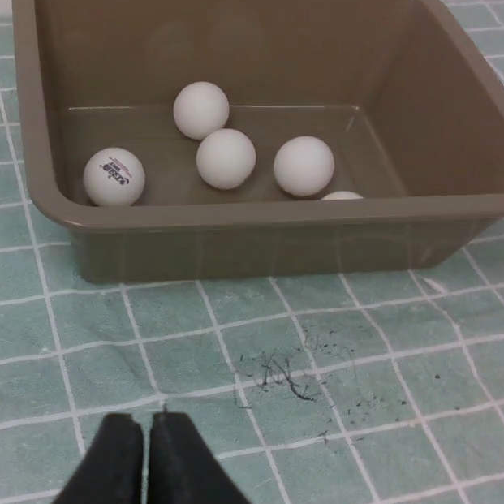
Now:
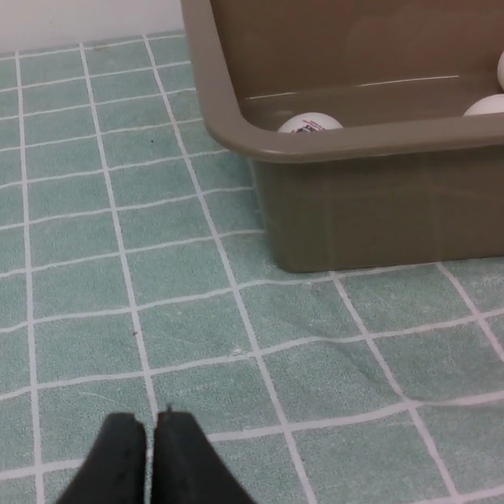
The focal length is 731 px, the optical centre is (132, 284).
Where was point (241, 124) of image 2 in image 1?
[55, 196]
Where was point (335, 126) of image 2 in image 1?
[135, 167]
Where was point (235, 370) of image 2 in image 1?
[42, 366]
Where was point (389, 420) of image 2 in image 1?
[144, 407]
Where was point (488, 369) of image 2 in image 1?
[216, 369]
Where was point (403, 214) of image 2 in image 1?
[171, 254]
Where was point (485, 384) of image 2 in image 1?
[213, 381]
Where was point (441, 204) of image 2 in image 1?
[197, 250]
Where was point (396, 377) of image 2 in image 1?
[154, 375]
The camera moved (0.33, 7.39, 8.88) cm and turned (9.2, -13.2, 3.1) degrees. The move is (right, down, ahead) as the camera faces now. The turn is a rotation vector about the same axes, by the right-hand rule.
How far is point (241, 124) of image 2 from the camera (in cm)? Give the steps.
Same point in image 1: (55, 196)
Lens distortion: small
Without the rotation = (55, 196) rotated by (-9.2, 13.2, -3.1) degrees = (223, 314)
Parallax in y = 314 − 124 = 190 px
Pixels from centre = 314 − 284 = 30 px
Depth = (focal length × move down − pixels from centre × move ahead) / parallax = (731 × 7.39 − 30 × 8.88) / 190 = (5402.09 − 266.4) / 190 = 5135.69 / 190 = 27.0 cm
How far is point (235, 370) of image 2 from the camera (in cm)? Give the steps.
Same point in image 1: (42, 366)
Lens distortion: small
Without the rotation = (42, 366) rotated by (-9.2, 13.2, -3.1) degrees = (219, 489)
Parallax in y = 489 − 370 = 119 px
Pixels from centre = 489 − 284 = 205 px
Depth = (focal length × move down − pixels from centre × move ahead) / parallax = (731 × 7.39 − 205 × 8.88) / 119 = (5402.09 − 1820.4) / 119 = 3581.69 / 119 = 30.1 cm
